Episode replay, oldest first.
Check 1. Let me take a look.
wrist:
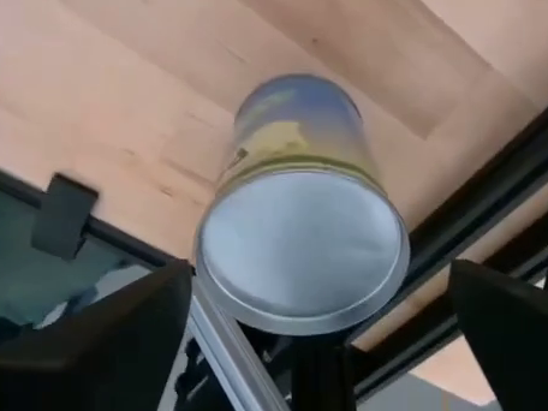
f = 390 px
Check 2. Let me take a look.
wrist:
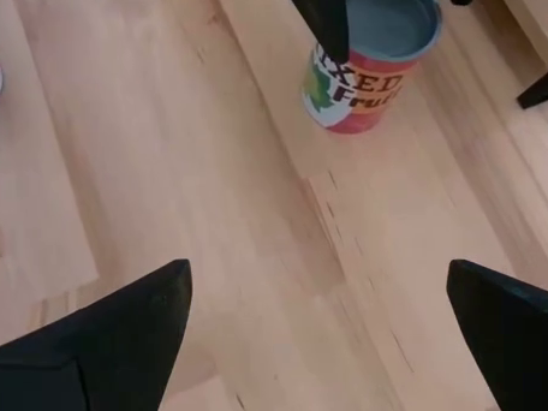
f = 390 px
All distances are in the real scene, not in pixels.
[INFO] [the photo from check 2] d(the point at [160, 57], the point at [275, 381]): 232 mm
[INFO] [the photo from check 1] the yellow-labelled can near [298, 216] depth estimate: 106 mm
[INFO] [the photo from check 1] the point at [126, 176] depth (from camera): 217 mm
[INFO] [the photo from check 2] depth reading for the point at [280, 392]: 225 mm
